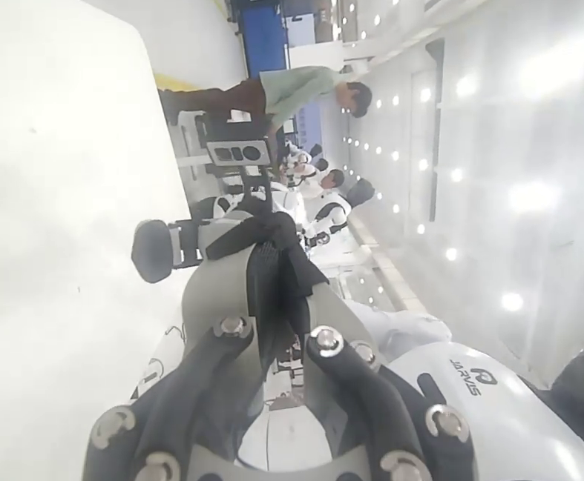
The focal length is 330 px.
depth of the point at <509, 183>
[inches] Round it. 190 in.
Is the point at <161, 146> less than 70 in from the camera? Yes.
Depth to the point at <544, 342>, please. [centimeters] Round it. 452 cm.
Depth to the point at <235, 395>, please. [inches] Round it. 3 in.
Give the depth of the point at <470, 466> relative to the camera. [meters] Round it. 0.06 m.
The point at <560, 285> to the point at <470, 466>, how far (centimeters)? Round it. 544 cm.
